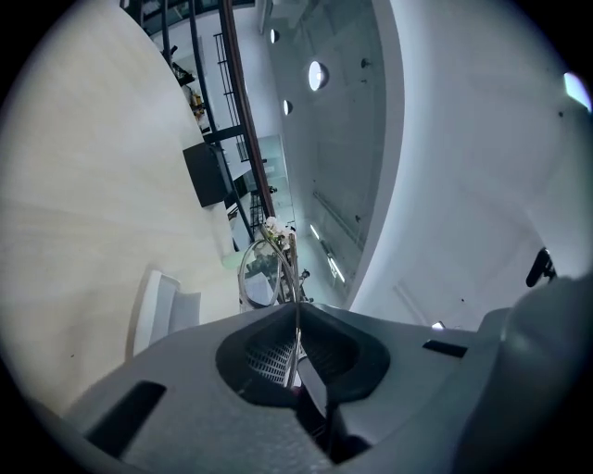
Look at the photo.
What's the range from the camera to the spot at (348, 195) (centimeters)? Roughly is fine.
Depth: 386 centimeters.
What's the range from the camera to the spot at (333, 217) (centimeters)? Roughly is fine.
Depth: 507 centimeters.
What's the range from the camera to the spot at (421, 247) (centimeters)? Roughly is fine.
Depth: 213 centimeters.
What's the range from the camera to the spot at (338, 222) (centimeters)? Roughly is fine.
Depth: 482 centimeters.
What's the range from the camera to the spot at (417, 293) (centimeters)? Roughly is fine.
Depth: 237 centimeters.
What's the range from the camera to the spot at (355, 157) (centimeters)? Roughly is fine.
Depth: 308 centimeters.
